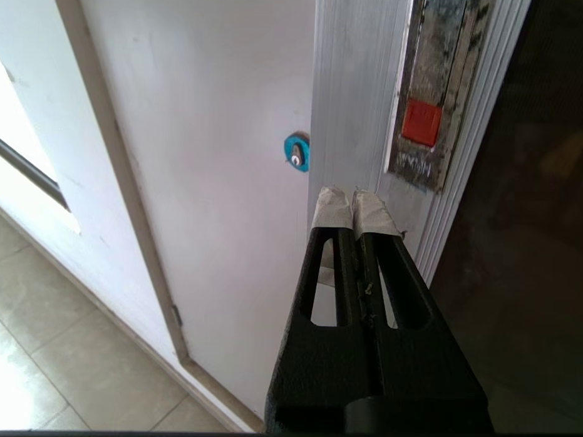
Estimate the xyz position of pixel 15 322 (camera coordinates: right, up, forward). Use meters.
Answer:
(-1.085, -0.409, 1.653)

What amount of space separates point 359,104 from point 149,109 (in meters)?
0.56

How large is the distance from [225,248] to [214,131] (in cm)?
24.3

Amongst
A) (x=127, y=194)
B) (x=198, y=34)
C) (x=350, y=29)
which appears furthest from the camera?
(x=127, y=194)

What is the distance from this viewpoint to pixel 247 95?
508 mm

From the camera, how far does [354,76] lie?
7.44 inches

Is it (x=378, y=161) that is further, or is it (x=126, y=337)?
(x=126, y=337)

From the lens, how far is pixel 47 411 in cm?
141.1

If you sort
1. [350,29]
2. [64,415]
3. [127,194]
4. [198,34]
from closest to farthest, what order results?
[350,29] < [198,34] < [127,194] < [64,415]

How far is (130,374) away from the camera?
1546mm

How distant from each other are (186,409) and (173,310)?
483mm

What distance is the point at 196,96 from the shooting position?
0.58 meters

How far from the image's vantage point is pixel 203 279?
2.986 feet

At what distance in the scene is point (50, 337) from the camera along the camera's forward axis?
1620mm

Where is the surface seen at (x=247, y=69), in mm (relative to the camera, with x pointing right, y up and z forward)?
(-52, 177, 483)

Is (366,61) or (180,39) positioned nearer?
(366,61)

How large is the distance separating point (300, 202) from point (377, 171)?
1.119 feet

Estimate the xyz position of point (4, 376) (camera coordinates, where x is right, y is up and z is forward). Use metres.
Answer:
(-1.018, -0.563, 1.496)

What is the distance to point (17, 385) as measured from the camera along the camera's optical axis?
1.47 metres

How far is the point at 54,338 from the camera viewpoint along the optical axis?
1.62m

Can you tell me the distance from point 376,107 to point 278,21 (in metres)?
0.28

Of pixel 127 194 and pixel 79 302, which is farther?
pixel 79 302
